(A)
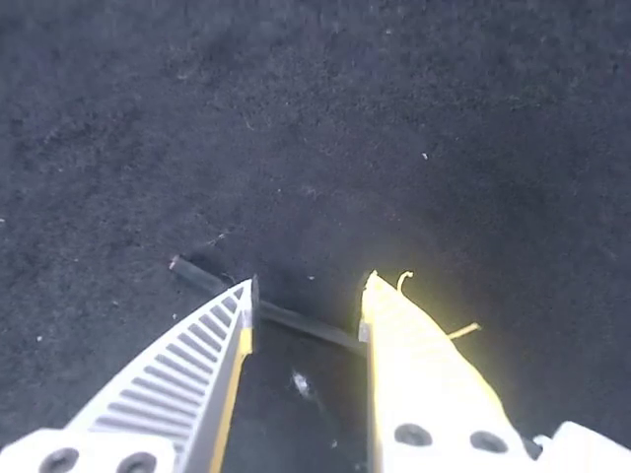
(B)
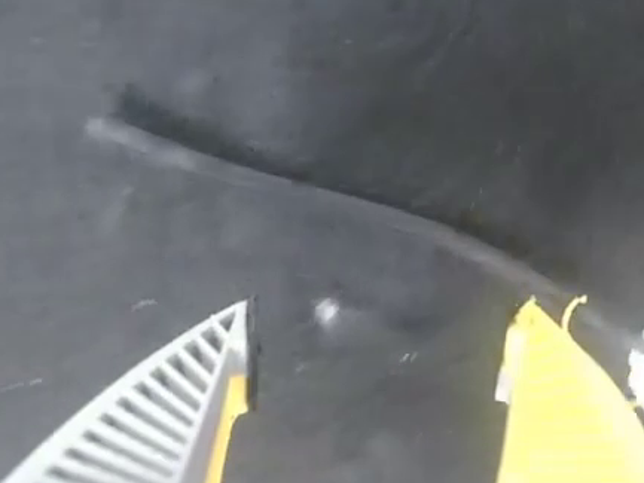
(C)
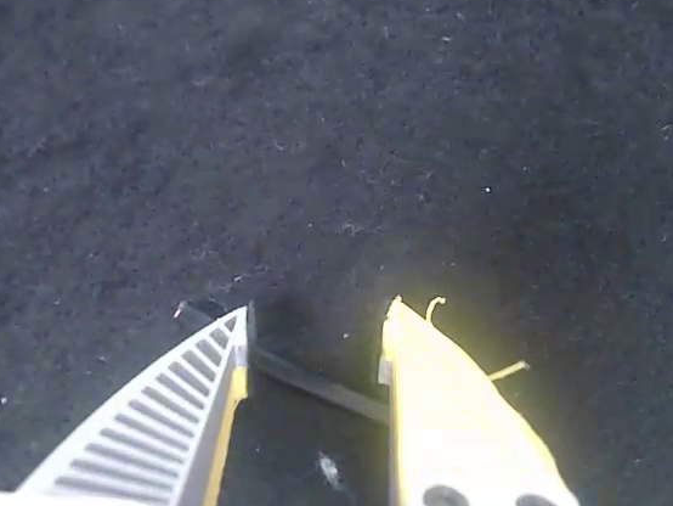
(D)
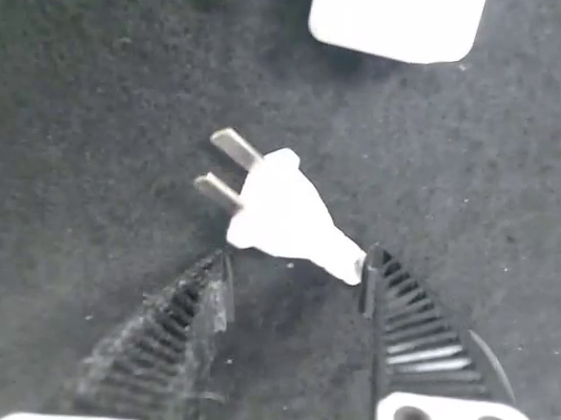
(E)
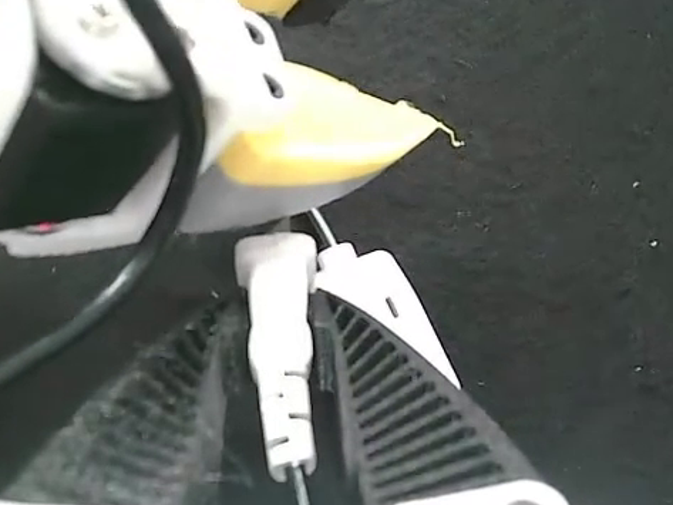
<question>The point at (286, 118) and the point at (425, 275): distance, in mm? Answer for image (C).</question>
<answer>Approximately 50 millimeters.</answer>
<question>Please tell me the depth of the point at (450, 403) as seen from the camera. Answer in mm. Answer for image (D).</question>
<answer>Approximately 79 millimeters.</answer>
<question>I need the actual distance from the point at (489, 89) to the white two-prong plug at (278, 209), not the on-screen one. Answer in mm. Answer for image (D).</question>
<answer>Approximately 64 millimeters.</answer>
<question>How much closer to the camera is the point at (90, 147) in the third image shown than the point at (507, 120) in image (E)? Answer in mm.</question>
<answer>110 millimeters.</answer>
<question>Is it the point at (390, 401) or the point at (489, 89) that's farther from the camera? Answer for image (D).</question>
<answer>The point at (489, 89).</answer>
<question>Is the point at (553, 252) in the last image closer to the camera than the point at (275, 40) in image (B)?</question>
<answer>Nope.</answer>
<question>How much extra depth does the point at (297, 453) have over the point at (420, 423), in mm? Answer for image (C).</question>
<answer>Approximately 44 millimeters.</answer>
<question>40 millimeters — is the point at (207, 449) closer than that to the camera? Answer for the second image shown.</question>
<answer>Nope.</answer>
